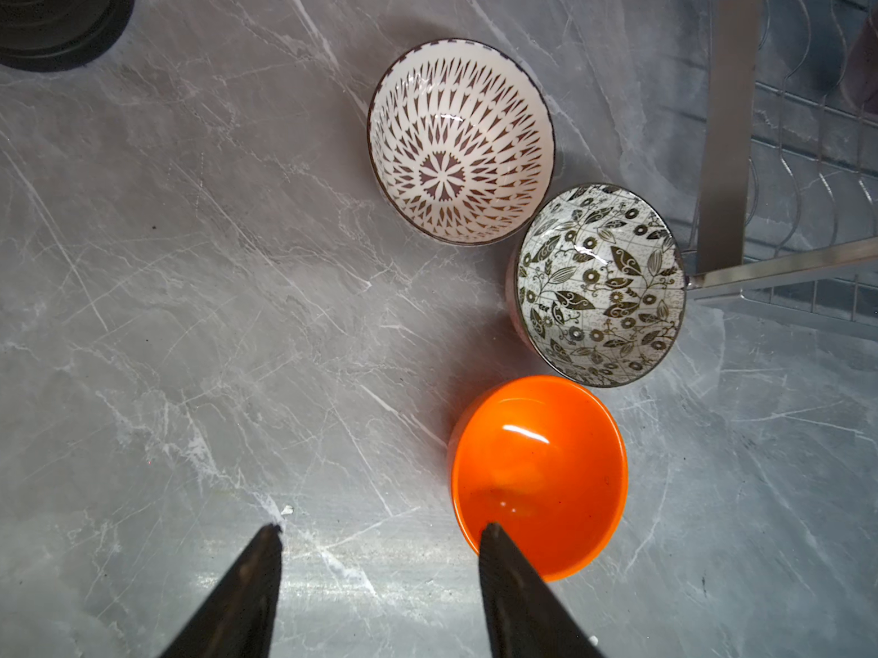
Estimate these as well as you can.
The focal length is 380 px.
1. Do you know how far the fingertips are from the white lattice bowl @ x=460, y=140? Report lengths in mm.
Something like 245mm.
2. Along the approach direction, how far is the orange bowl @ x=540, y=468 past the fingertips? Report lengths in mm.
Around 128mm forward.
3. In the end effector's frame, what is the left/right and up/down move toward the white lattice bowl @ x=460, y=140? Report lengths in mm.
You'd move 53mm right and 80mm up.
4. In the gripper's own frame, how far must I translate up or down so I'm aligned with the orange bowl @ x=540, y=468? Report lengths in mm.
It's 106mm down in the gripper's frame.
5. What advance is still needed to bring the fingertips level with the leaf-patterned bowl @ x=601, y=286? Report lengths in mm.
198mm or so.
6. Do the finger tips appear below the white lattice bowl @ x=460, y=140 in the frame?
Yes.
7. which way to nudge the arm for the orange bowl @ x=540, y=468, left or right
It's right for the orange bowl @ x=540, y=468.
